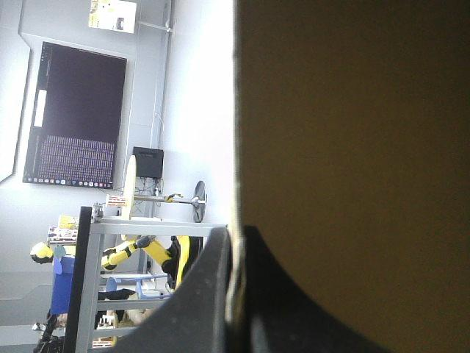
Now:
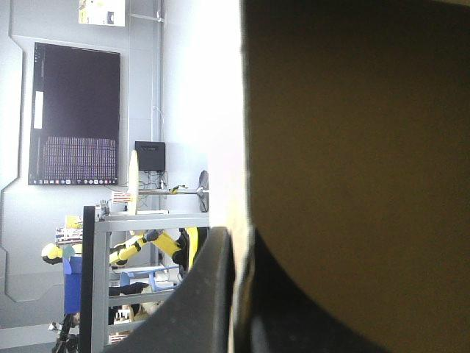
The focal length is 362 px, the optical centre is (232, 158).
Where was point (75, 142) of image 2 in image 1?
[73, 143]
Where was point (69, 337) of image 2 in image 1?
[52, 339]
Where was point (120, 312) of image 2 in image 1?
[105, 317]
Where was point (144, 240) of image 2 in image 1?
[135, 246]
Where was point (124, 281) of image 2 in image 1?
[111, 286]
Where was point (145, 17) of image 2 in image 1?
[154, 26]
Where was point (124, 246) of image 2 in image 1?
[114, 251]
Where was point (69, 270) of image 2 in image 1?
[59, 270]
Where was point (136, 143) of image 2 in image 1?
[134, 148]
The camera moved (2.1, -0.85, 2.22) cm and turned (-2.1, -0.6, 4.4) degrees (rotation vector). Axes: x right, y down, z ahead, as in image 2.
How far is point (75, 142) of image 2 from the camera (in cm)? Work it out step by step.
In image 1: (73, 143)
Lens distortion: small
Without the rotation = (73, 143) rotated by (2.1, 0.6, -4.4) degrees = (76, 142)
Parallax in x = 76 - 75 = 1 px, too small to triangulate
Estimated depth ≈ 598.8 cm
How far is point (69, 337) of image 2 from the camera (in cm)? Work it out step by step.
In image 1: (52, 339)
Lens distortion: small
Without the rotation = (52, 339) rotated by (2.1, 0.6, -4.4) degrees = (73, 335)
Parallax in x = 73 - 69 = 4 px, too small to triangulate
Estimated depth ≈ 234.1 cm
